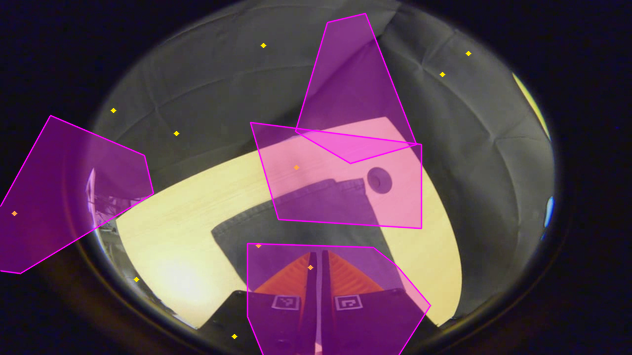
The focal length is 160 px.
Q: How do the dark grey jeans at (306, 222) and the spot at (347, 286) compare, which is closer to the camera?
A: Measured from the camera, the closer of the dark grey jeans at (306, 222) and the spot at (347, 286) is the spot at (347, 286).
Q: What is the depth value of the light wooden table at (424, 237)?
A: From the viewpoint of this photo, the light wooden table at (424, 237) is 26.3cm away.
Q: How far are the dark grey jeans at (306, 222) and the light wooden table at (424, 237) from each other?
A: The dark grey jeans at (306, 222) and the light wooden table at (424, 237) are 26.4cm apart.
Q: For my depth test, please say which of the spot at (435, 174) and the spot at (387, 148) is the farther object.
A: Out of the spot at (435, 174) and the spot at (387, 148), the one further from the camera is the spot at (435, 174).
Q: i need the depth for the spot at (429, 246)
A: The distance from the camera to the spot at (429, 246) comes out to 25.7cm.
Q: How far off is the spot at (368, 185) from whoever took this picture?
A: The distance from the camera to the spot at (368, 185) comes out to 28.6cm.
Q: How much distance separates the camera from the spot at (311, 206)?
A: The estimated depth of the spot at (311, 206) from the camera is 24.4cm.
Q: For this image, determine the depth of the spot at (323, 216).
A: Looking through the camera, the spot at (323, 216) is about 24.2cm away.
